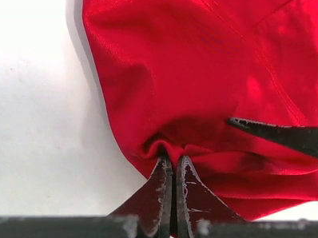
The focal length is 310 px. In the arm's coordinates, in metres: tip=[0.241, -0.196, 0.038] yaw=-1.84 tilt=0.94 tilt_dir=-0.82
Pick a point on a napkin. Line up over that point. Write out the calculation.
Napkin: pixel (200, 36)
Going straight down, the gripper lands at: (151, 156)
Error right in the picture ~ 0.036 m
Error up in the picture ~ 0.066 m
Picture right, in the arm's axes = (cos(yaw), sin(yaw)) = (cos(-1.84), sin(-1.84)) = (-0.266, -0.964)
Picture up, in the arm's axes = (-sin(yaw), cos(yaw)) = (0.964, -0.266)
Move = error right * picture right + error up * picture up = 0.036 * (-0.266, -0.964) + 0.066 * (0.964, -0.266) = (0.054, -0.052) m
Goal = tip + move = (0.241, -0.196) + (0.054, -0.052) = (0.295, -0.248) m
Length of the move = sqrt(0.054**2 + (-0.052)**2) = 0.075 m
Lined up before moving (within 0.02 m)? 0.075 >= 0.02, so no
